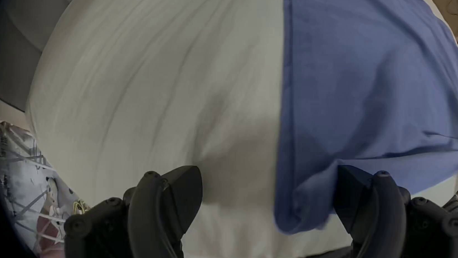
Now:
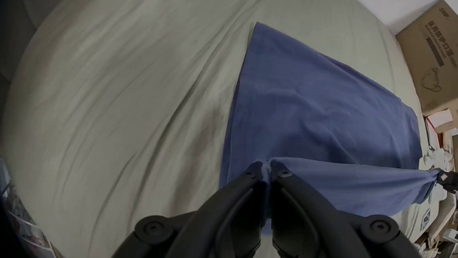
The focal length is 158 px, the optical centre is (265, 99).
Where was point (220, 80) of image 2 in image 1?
out of view
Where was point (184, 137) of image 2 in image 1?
out of view
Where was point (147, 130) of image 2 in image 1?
out of view
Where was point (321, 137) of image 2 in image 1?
out of view
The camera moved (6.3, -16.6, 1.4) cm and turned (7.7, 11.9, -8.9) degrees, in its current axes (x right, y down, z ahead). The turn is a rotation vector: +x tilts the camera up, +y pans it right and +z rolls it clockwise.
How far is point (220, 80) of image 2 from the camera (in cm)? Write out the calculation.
Match in image 1: out of view, so can't triangulate
Estimated depth: about 20.1 cm
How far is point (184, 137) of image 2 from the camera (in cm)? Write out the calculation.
Match in image 1: out of view, so can't triangulate
Estimated depth: about 15.8 cm
